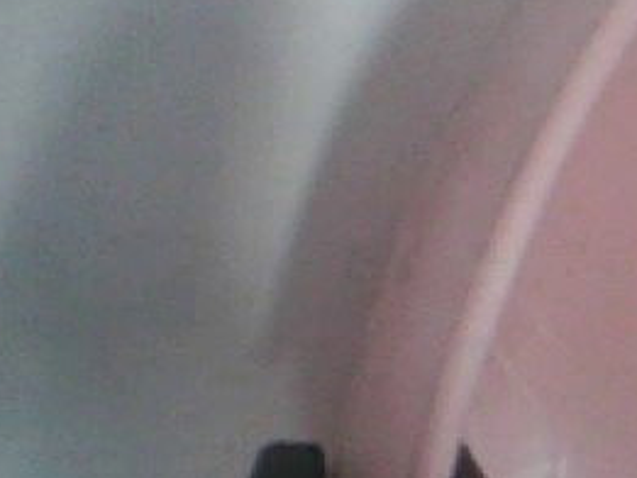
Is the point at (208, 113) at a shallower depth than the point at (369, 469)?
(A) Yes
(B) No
B
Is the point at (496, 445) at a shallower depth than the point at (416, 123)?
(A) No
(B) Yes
B
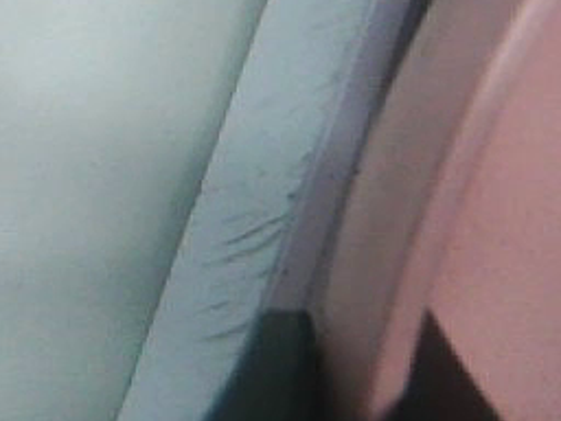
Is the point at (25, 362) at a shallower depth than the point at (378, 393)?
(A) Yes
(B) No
B
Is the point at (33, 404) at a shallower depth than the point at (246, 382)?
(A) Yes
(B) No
B
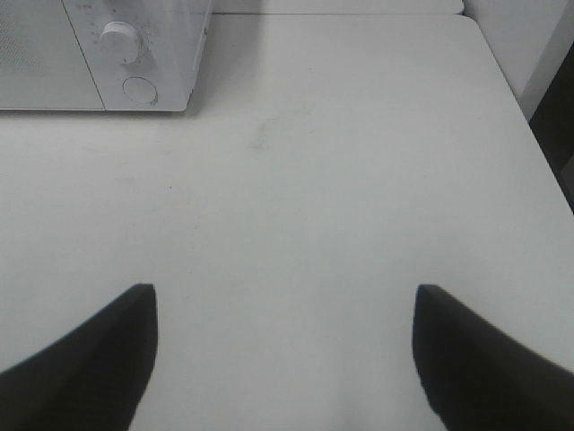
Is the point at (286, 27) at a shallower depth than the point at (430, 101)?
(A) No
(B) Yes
A
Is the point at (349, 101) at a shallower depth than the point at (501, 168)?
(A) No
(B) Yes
A
